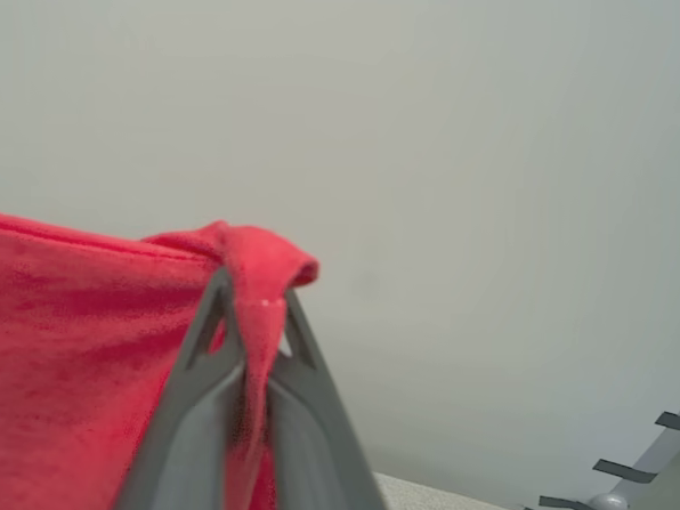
From where the picture was taken, the surface at x=430, y=135 is about fifty-two centimetres away.
Between the surface at x=621, y=113 and the surface at x=531, y=498, the one lying at greater depth is the surface at x=531, y=498.
In terms of distance to the camera, between the surface at x=658, y=43 and the surface at x=531, y=194 the larger belongs to the surface at x=531, y=194.
The depth at the surface at x=322, y=233 is fifty-eight centimetres.
The surface at x=542, y=156 appears at a camera distance of fifty-two centimetres.
